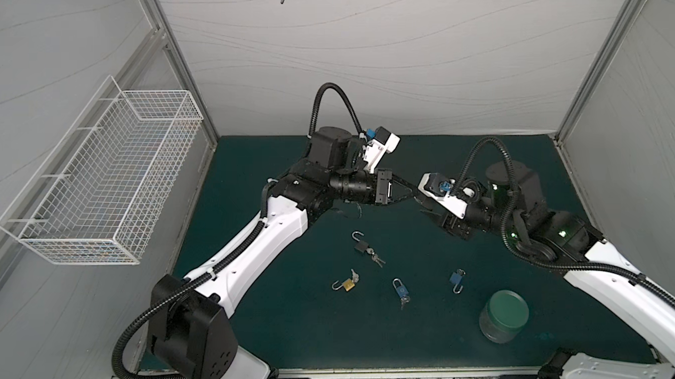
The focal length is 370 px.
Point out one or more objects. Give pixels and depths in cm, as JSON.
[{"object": "brass padlock with key", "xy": [350, 284], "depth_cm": 90.6}, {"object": "blue padlock with keys", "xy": [402, 292], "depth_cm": 89.4}, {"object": "small blue padlock", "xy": [456, 277], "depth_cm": 92.3}, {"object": "white wire basket", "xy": [102, 190], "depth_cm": 69.9}]
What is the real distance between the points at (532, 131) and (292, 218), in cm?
101.7
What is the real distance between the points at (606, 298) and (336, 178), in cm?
43.2
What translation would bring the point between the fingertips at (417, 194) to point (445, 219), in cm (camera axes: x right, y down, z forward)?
3.9, 3.9, -7.7
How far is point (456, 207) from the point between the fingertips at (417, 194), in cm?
11.0
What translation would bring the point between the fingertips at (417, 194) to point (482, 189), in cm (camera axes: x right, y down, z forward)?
10.8, -1.3, -6.0
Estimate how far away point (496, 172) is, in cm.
54.2
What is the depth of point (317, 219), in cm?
60.1
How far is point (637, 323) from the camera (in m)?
0.453
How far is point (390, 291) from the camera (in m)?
0.899
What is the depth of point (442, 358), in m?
0.818
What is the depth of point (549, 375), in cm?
66.3
